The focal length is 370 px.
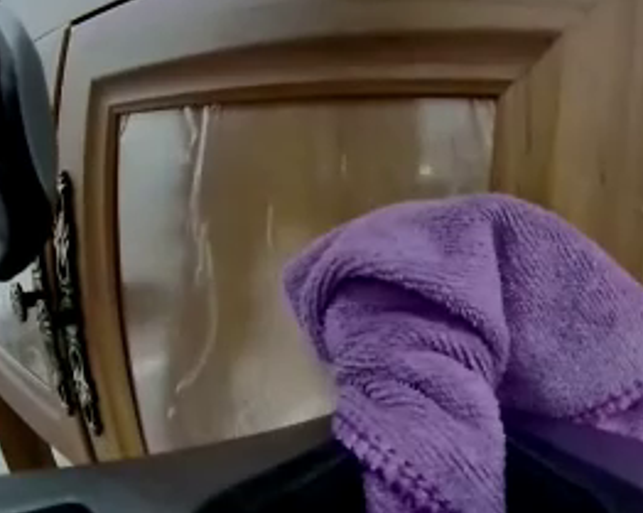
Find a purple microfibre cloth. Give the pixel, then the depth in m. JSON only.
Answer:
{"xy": [482, 330], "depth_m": 0.082}

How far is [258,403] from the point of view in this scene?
15.1 centimetres

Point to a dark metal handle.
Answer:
(57, 315)

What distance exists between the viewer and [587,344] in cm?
7.4

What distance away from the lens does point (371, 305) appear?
3.92 inches

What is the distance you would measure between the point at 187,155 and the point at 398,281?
10.2cm

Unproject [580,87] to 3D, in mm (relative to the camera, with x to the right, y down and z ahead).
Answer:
(62, -43, 71)

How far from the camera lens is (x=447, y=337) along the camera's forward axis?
8.5cm

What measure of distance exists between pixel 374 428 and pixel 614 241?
7.4cm

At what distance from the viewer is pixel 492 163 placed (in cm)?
9.1

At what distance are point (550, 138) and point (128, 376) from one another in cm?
22.0

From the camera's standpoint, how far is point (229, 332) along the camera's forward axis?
15.2 cm

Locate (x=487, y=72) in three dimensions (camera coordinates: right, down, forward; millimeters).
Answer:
(42, -50, 85)

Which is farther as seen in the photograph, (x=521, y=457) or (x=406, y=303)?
(x=406, y=303)

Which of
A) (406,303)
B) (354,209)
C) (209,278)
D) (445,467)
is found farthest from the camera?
(209,278)

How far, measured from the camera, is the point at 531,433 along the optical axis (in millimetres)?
71

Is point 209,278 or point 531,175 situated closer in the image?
point 531,175

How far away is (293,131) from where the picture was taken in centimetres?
12.2
